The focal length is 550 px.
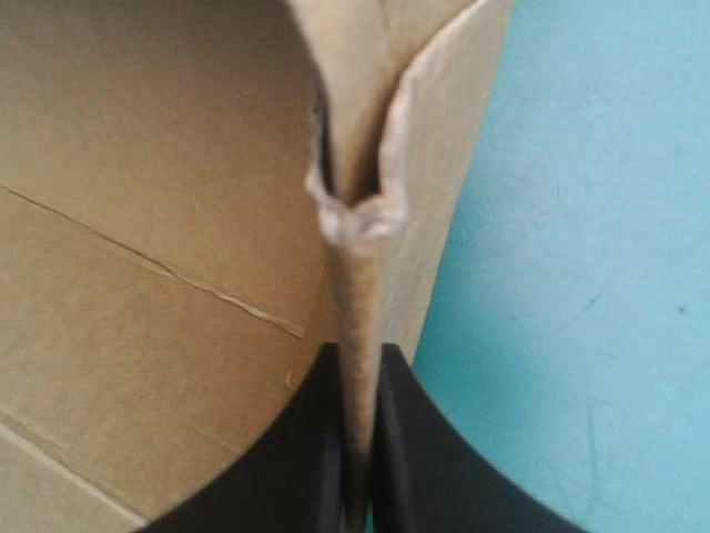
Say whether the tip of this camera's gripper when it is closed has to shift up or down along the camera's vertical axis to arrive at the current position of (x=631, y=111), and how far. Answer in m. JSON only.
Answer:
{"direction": "up", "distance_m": 0.093}

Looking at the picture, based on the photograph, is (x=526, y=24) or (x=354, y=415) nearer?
(x=354, y=415)

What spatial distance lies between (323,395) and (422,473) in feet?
0.086

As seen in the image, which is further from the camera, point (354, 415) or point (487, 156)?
point (487, 156)

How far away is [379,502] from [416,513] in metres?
0.026

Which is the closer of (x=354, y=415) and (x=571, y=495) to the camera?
(x=354, y=415)

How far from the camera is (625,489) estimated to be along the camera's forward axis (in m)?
0.246

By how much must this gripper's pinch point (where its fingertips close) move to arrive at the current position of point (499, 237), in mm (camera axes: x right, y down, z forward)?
(70, -34, 147)

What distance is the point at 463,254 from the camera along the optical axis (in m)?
0.272

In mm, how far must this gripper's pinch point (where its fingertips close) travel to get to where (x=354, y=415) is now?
28

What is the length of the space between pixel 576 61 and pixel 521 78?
0.026 meters

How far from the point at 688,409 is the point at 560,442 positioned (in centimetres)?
5.6

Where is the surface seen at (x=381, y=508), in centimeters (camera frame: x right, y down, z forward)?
(0.4, 4.1, 8.4)

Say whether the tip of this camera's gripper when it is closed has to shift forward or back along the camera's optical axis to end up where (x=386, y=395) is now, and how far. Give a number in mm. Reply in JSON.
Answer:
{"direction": "back", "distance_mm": 27}

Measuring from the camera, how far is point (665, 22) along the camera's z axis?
0.869 feet

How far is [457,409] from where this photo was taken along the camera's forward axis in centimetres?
26.5

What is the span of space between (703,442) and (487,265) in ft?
0.389

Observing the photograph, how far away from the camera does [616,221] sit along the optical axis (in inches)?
10.16

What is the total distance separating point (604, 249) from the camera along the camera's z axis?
0.258m

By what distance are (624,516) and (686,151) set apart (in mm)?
167

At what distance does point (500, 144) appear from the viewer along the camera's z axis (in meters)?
0.274

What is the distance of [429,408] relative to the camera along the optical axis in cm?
9.2

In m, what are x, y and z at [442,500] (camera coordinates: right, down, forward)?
(0.011, 0.031, 0.066)

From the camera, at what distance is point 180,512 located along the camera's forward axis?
62mm

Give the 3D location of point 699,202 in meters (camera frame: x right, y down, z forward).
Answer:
(0.157, -0.017, 0.251)
